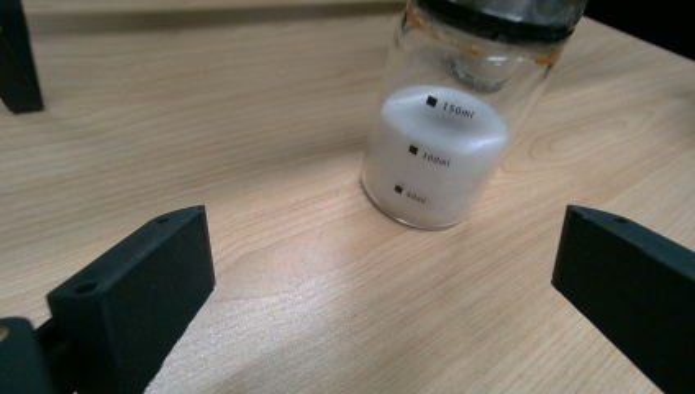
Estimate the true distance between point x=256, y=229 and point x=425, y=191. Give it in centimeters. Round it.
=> 6 centimeters
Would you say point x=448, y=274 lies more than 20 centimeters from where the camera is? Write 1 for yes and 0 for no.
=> 0
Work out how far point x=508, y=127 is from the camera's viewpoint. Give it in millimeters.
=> 101 millimeters
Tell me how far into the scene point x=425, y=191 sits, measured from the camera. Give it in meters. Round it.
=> 0.12 meters
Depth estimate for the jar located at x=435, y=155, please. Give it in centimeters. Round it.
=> 11 centimeters
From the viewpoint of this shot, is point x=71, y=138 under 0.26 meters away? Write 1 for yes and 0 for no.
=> 1
